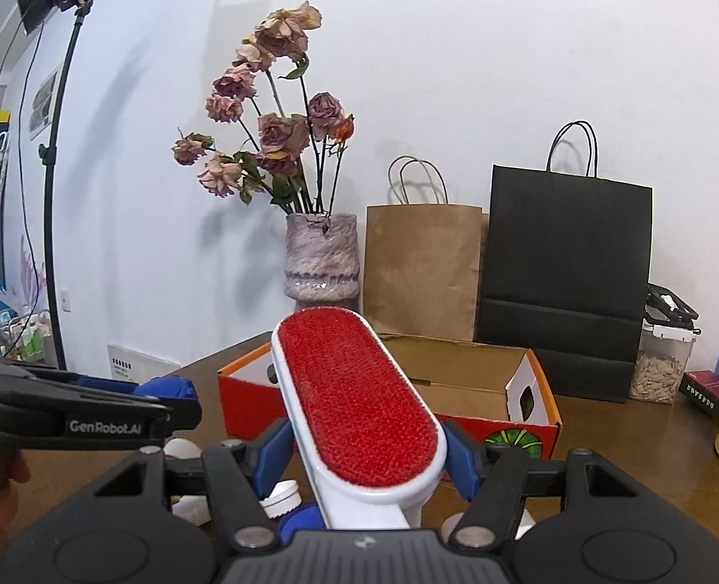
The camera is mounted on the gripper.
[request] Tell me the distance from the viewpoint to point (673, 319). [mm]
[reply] 412 millimetres.
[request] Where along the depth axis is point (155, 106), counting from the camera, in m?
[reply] Close to 0.896 metres.
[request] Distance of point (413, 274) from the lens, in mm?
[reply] Depth: 614 millimetres.
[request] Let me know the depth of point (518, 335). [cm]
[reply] Depth: 51.3 centimetres.
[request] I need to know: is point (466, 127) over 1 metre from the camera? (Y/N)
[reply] N
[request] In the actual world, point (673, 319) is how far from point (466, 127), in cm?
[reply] Around 46.8 centimetres, point to point.
